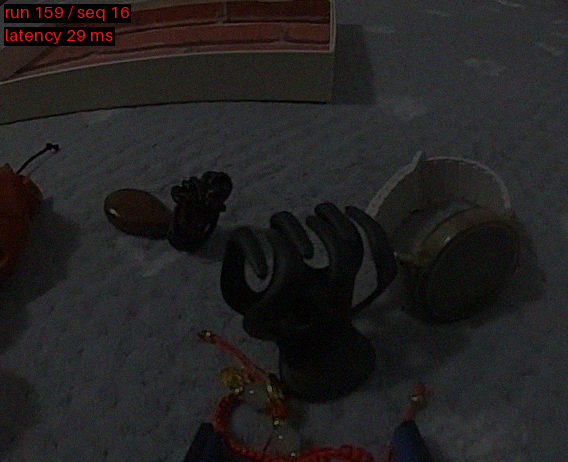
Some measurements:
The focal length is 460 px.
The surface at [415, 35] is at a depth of 434 millimetres.
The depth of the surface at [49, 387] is 133 millimetres.
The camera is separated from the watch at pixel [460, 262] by 142 millimetres.
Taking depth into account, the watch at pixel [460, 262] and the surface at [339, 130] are 137 millimetres apart.
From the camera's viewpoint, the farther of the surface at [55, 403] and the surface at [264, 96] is the surface at [264, 96].
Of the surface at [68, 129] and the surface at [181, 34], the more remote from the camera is the surface at [181, 34].
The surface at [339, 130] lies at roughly 259 millimetres from the camera.
